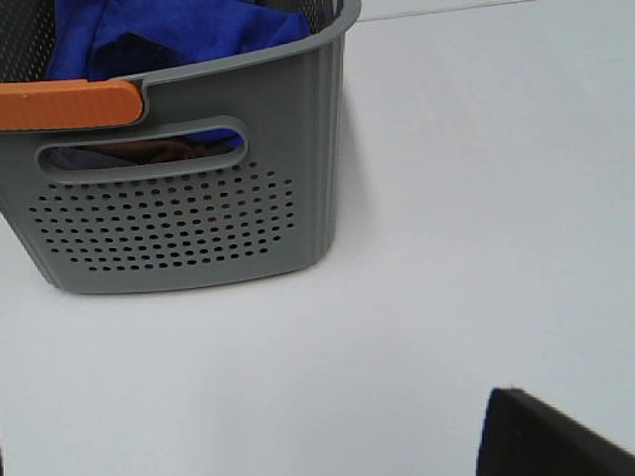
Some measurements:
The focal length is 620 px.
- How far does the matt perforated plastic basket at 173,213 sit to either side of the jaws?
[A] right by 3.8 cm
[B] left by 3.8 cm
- [B] left by 3.8 cm
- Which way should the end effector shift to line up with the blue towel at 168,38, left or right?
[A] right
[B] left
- [B] left
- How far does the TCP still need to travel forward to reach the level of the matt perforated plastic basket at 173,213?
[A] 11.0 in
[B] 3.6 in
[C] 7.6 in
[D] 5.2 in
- [A] 11.0 in
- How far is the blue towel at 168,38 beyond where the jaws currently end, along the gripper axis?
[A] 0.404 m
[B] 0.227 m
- [A] 0.404 m
